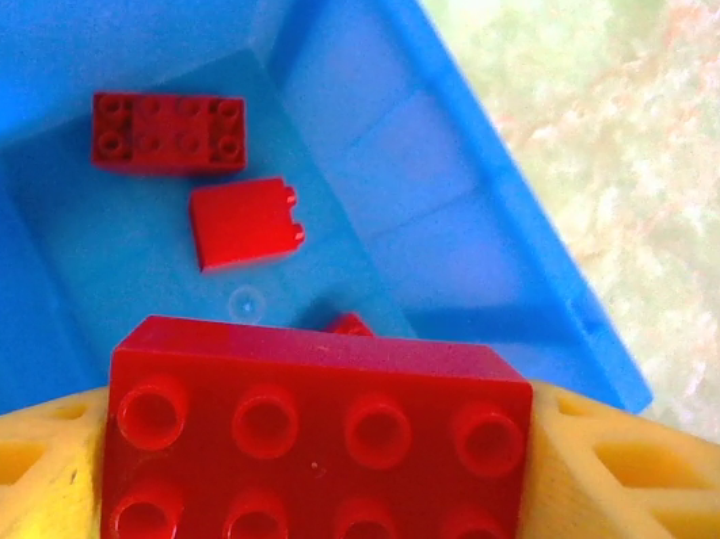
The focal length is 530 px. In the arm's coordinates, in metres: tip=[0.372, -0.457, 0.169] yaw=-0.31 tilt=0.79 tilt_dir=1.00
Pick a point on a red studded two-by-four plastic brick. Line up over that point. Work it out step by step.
Red studded two-by-four plastic brick: at (248, 431)
Spot straight below the gripper: (311, 379)
Error right in the image ≈ -0.013 m
Error up in the image ≈ -0.005 m
Image right, in the arm's axes = (cos(yaw), sin(yaw)) = (cos(-0.31), sin(-0.31)) = (0.952, -0.305)
Image up, in the arm's axes = (-sin(yaw), cos(yaw)) = (0.305, 0.952)
Move = error right · image right + error up · image up = -0.013 · (0.952, -0.305) + (-0.005) · (0.305, 0.952) = (-0.014, -0.001) m
Target = tip + move = (0.372, -0.457) + (-0.014, -0.001) = (0.358, -0.458) m
Length of the move = √((-0.014)² + (-0.001)²) = 0.014 m
Lined up before moving (within 0.02 m)? 0.014 < 0.02, so yes
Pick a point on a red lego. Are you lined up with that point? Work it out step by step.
Red lego: at (147, 133)
Spot straight below the gripper: (311, 379)
Error right in the image ≈ -0.040 m
Error up in the image ≈ 0.093 m
Image right, in the arm's axes = (cos(yaw), sin(yaw)) = (cos(-0.31), sin(-0.31)) = (0.952, -0.305)
Image up, in the arm's axes = (-sin(yaw), cos(yaw)) = (0.305, 0.952)
Move = error right · image right + error up · image up = -0.040 · (0.952, -0.305) + 0.093 · (0.305, 0.952) = (-0.010, 0.101) m
Target = tip + move = (0.372, -0.457) + (-0.010, 0.101) = (0.362, -0.356) m
Length of the move = √((-0.010)² + 0.101²) = 0.101 m
Lined up (within 0.02 m)? 0.101 ≥ 0.02, so no
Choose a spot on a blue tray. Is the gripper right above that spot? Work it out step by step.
Blue tray: at (265, 18)
Spot straight below the gripper: (311, 379)
Error right in the image ≈ 0.005 m (as if seen from straight overhead; perspective puts the point's pixel left of the landing spot)
Error up in the image ≈ 0.144 m
Image right, in the arm's axes = (cos(yaw), sin(yaw)) = (cos(-0.31), sin(-0.31)) = (0.952, -0.305)
Image up, in the arm's axes = (-sin(yaw), cos(yaw)) = (0.305, 0.952)
Move = error right · image right + error up · image up = 0.005 · (0.952, -0.305) + 0.144 · (0.305, 0.952) = (0.049, 0.136) m
Target = tip + move = (0.372, -0.457) + (0.049, 0.136) = (0.421, -0.321) m
Length of the move = √(0.049² + 0.136²) = 0.145 m
Lined up (within 0.02 m)? 0.145 ≥ 0.02, so no
